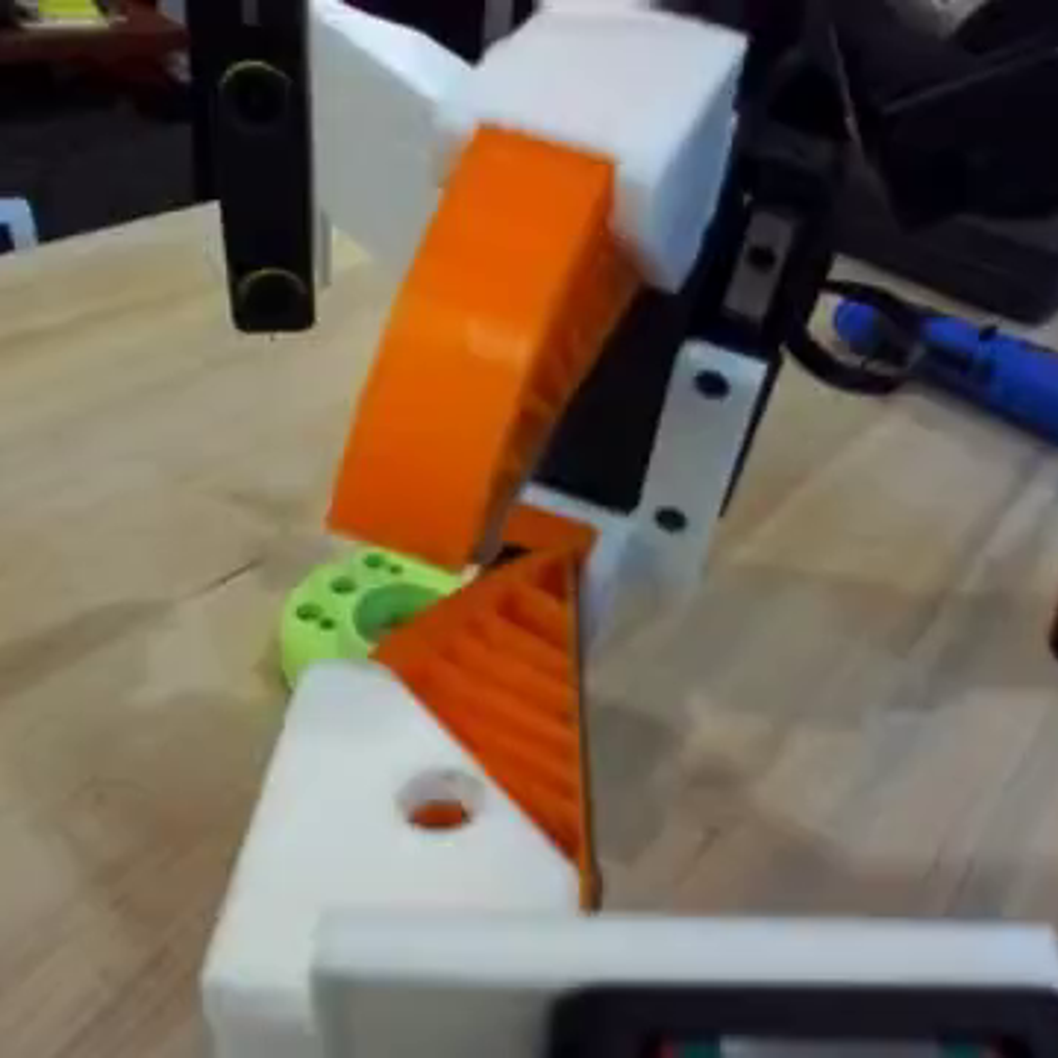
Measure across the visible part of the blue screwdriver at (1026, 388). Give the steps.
Real span ≈ 4.3 cm
Endpoints: (1015, 421), (1040, 349)
Apparent span = √((1040 - 1015)² + (421 - 349)²) = 76 px
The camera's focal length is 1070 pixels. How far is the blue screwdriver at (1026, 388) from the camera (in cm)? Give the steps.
Depth = focal length × real span / apparent span = 1070 × 4.3 / 76 = 60.5 cm
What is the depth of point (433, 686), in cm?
12.6
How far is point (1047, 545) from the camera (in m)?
0.53
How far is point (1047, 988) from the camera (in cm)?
8.1
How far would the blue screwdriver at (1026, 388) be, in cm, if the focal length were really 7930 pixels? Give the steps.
Depth = focal length × real span / apparent span = 7930 × 4.3 / 76 = 448.7 cm
